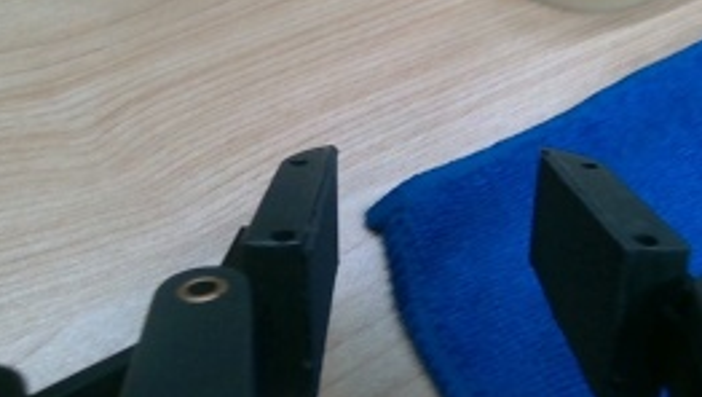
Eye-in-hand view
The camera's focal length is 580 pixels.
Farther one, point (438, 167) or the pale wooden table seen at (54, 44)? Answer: The pale wooden table seen at (54, 44).
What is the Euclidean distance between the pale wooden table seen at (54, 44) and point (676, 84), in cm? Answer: Approx. 17.1 centimetres.
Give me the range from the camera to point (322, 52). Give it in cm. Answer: Approx. 16.3 centimetres.
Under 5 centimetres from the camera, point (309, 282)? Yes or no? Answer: No.
